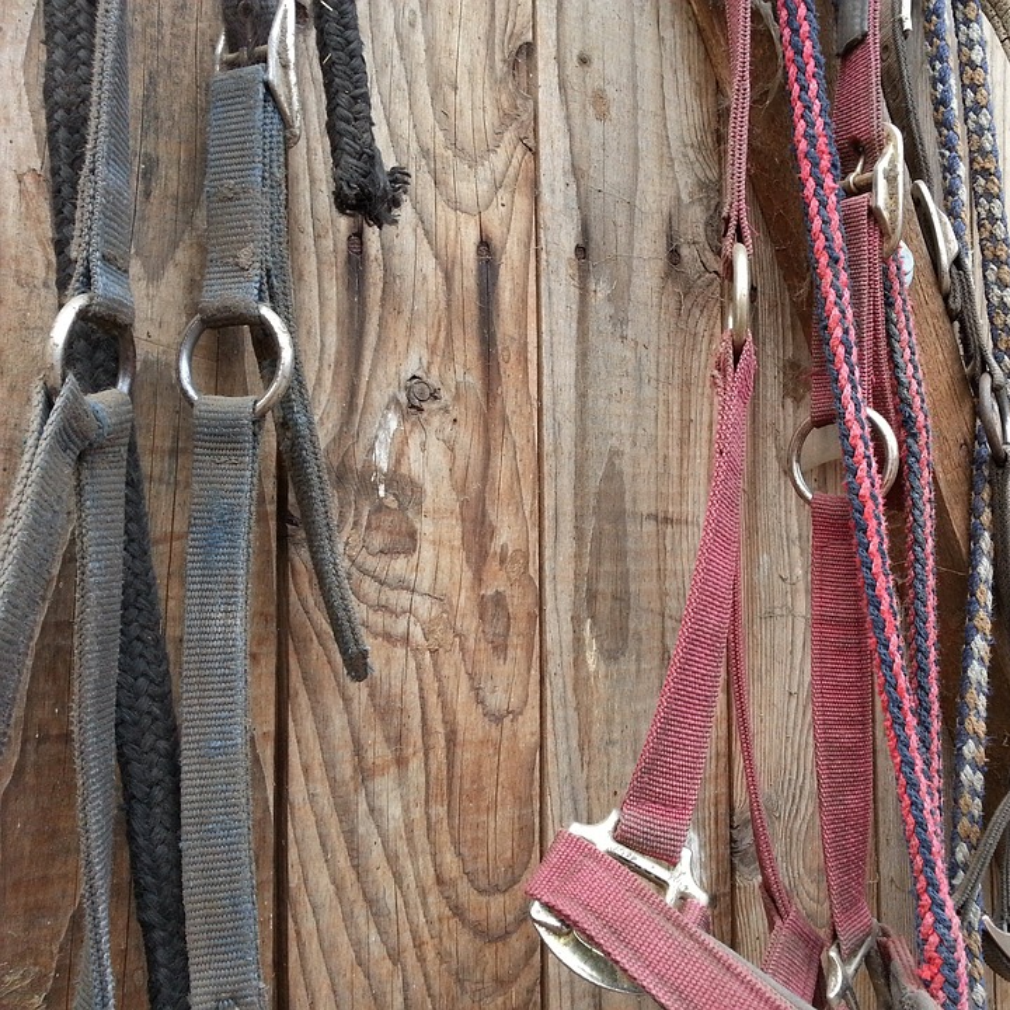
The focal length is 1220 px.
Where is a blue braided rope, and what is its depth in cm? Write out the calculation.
Position in the image: (913, 504)
Edges: (897, 272), (934, 752)
Size in pixels = sqrt((934 - 897)^2 + (752 - 272)^2) = 481 px
True size ≈ 26.0 cm
Depth = focal length * true size / size in pixels = 1220 * 26.0 / 481 = 65.9 cm
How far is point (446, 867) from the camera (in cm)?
62.3
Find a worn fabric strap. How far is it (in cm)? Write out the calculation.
Position in the image: (267, 284)
Edges: (220, 73), (347, 675)
Size in pixels = sqrt((347 - 220)^2 + (675 - 73)^2) = 615 px
True size ≈ 26.5 cm
Depth = focal length * true size / size in pixels = 1220 * 26.5 / 615 = 52.6 cm
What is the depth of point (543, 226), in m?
0.676
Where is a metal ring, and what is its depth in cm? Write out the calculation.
Position in the image: (281, 355)
Edges: (178, 355), (293, 357)
Size in pixels = sqrt((293 - 178)^2 + (357 - 355)^2) = 115 px
True size ≈ 4.9 cm
Depth = focal length * true size / size in pixels = 1220 * 4.9 / 115 = 52.0 cm
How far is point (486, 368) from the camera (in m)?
0.655
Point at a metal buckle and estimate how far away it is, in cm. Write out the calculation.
Position in the image: (637, 864)
Edges: (566, 965), (685, 847)
Size in pixels = sqrt((685 - 566)^2 + (965 - 847)^2) = 168 px
True size ≈ 7.6 cm
Depth = focal length * true size / size in pixels = 1220 * 7.6 / 168 = 55.2 cm
